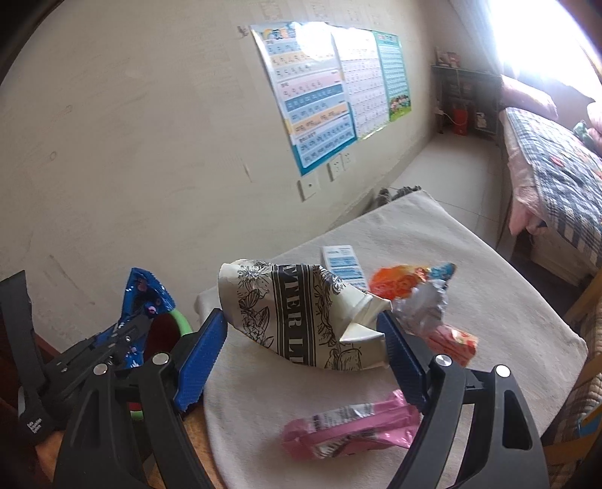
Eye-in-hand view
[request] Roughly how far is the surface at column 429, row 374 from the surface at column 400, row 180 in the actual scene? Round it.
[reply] roughly 150 cm
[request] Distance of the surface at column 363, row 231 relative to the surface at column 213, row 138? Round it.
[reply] roughly 45 cm
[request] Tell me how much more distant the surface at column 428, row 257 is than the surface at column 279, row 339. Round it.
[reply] roughly 25 cm
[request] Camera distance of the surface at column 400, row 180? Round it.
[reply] roughly 134 cm
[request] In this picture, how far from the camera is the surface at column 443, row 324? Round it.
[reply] roughly 24 cm
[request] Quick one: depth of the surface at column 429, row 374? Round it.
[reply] roughly 7 cm
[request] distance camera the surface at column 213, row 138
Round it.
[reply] roughly 53 cm
